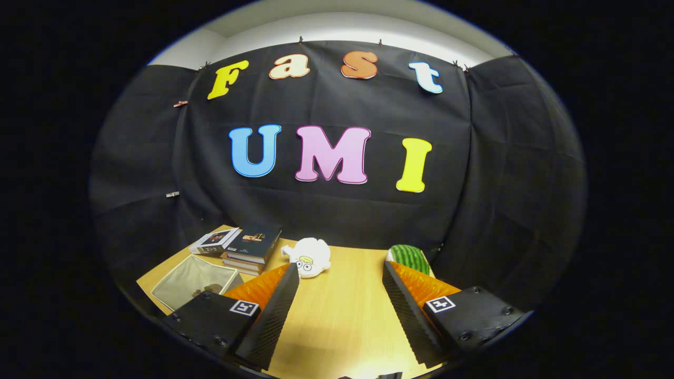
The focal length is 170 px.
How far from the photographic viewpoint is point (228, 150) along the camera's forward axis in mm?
836

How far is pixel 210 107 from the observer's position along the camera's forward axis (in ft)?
2.43

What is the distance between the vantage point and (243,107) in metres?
0.76

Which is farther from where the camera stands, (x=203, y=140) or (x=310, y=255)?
(x=203, y=140)

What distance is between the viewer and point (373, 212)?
0.92 meters

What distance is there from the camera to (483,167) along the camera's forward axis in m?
0.72

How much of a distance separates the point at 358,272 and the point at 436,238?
65.0cm

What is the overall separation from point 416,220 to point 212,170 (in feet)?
4.22

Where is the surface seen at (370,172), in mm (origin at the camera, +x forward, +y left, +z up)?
(859, -147, 136)

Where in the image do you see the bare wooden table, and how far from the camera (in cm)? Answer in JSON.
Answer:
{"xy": [342, 310], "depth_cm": 42.3}

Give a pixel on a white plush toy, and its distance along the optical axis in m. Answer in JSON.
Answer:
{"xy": [310, 258], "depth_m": 0.577}

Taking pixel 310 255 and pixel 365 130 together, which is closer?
pixel 310 255

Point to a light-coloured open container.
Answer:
[192,281]

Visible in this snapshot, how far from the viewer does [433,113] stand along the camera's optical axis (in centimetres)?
75.2

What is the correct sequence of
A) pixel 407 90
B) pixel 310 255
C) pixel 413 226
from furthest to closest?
pixel 413 226
pixel 407 90
pixel 310 255

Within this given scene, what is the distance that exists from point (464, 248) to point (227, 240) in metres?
1.25

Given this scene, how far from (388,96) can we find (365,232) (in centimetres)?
87.0

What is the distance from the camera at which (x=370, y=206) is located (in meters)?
0.91

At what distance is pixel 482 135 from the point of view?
68.5 cm

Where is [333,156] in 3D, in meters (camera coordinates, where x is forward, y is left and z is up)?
(0.842, 0.044, 0.228)
